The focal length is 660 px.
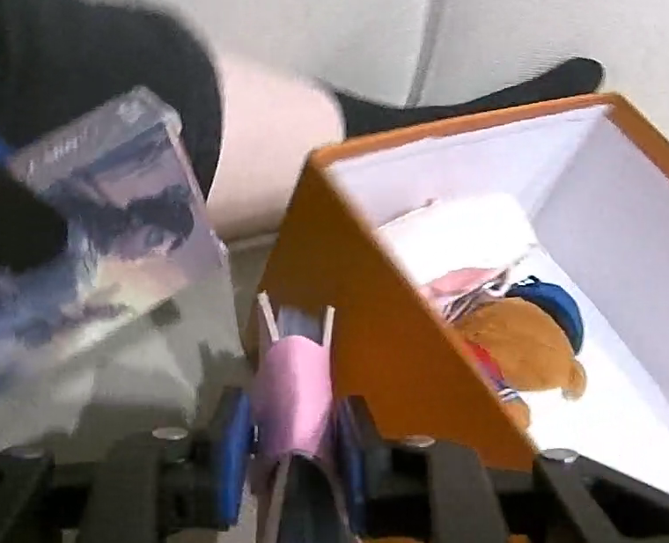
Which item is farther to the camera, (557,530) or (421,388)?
(421,388)

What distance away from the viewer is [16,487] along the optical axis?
0.078m

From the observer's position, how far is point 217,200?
1.128 ft

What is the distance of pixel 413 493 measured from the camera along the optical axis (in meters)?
0.097

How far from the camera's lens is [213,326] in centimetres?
33.0

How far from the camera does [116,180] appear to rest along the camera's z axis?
199 millimetres

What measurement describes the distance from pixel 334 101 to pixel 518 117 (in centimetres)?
14.2

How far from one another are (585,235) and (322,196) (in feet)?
0.709

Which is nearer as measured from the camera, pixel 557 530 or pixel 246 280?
pixel 557 530

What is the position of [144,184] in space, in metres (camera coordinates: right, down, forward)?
(-0.062, -0.029, 0.207)

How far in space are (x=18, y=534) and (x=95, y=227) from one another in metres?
0.147

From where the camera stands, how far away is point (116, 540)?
6.6 centimetres

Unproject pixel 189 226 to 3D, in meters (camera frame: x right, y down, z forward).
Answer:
(-0.051, -0.016, 0.227)

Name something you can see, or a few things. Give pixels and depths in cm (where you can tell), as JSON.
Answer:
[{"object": "brown plush toy", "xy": [528, 346]}, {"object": "pink case", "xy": [299, 399], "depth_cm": 13.7}]

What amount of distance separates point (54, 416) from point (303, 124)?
22.3 centimetres

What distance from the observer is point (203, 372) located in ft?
1.011

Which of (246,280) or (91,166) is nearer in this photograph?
(91,166)

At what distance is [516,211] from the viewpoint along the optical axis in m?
0.372
